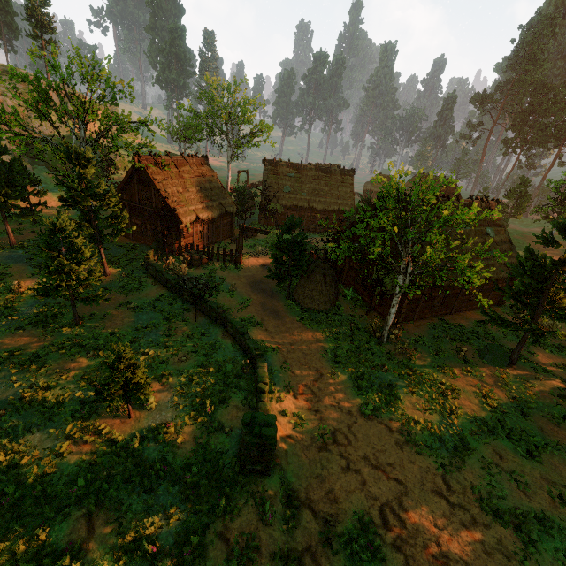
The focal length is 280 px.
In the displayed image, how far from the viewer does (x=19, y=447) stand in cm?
998

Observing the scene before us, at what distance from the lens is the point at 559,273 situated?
14219 millimetres

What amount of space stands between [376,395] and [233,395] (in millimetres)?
6953

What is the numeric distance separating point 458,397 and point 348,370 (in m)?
5.51

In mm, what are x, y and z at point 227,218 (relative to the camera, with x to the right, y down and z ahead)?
(-5933, -6882, 30375)

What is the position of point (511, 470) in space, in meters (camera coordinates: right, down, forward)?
(8.94, 7.31, 11.06)

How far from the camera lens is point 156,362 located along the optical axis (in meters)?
14.3

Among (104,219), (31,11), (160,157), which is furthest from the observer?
(31,11)

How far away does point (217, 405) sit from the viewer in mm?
12492

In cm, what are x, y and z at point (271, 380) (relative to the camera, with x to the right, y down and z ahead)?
(-55, 489, 1415)

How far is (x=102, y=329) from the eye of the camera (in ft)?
51.7

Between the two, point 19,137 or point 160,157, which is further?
point 160,157

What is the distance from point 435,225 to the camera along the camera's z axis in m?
12.6

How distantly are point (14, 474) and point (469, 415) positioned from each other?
17966 mm

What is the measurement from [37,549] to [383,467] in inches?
432

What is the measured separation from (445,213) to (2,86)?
62.9m

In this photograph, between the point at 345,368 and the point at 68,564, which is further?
the point at 345,368

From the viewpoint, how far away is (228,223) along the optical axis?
30750mm

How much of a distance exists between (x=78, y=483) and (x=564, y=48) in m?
105

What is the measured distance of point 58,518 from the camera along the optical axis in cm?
828

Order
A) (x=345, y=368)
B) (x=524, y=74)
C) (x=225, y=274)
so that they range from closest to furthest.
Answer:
(x=345, y=368), (x=225, y=274), (x=524, y=74)

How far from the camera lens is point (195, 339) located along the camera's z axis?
16.3 metres

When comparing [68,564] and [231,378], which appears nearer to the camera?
[68,564]
